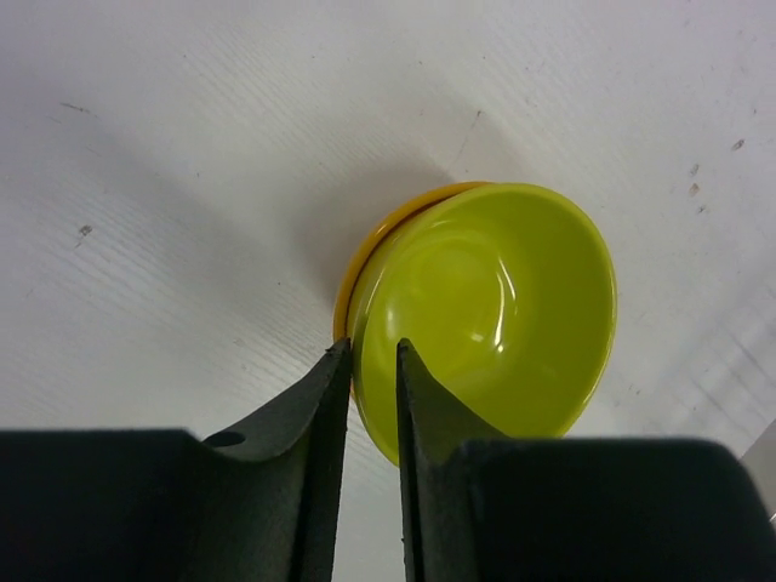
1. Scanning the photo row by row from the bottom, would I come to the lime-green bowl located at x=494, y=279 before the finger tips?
No
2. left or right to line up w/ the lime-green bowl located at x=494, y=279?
Right
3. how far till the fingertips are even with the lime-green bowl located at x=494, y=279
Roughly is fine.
0.07 metres
